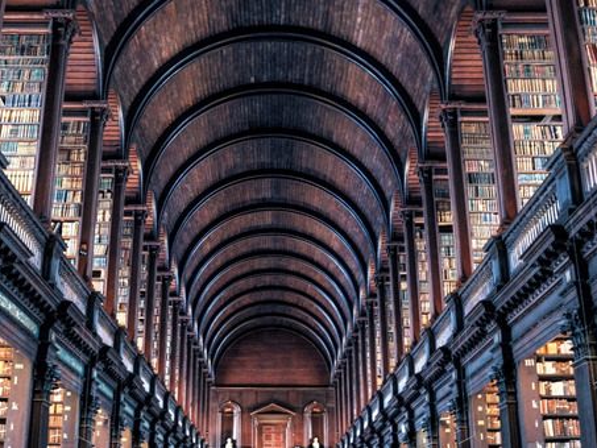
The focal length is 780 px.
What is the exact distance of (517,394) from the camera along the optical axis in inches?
411

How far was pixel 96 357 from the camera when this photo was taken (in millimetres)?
13117

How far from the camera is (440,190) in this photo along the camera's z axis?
57.0ft

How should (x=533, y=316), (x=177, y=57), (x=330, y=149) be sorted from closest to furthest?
(x=533, y=316) → (x=177, y=57) → (x=330, y=149)

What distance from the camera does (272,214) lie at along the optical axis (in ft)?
98.2

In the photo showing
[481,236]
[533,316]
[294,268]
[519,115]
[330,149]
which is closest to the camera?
[533,316]

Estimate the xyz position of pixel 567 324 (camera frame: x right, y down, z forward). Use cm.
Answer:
(286, 107, 846)

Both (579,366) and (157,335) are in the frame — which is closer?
(579,366)

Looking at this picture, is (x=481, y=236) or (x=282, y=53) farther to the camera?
(x=282, y=53)

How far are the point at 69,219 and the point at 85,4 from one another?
363 cm

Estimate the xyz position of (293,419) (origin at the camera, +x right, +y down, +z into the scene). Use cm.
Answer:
(-29, 1069, 4289)

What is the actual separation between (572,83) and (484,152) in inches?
226

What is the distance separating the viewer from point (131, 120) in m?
16.9

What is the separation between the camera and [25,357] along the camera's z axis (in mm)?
10025

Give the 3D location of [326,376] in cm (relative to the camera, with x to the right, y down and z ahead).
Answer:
(154, 850, 4392)

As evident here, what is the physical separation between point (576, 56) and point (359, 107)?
1155 cm

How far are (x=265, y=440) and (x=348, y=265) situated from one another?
1630 cm

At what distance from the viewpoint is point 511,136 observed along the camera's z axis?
11.2 metres

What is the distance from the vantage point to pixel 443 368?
14.2 m

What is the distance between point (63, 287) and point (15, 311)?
6.40 ft

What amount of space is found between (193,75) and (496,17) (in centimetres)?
905

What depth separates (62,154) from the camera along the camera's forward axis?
14111 millimetres

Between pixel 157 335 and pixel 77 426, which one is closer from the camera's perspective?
pixel 77 426
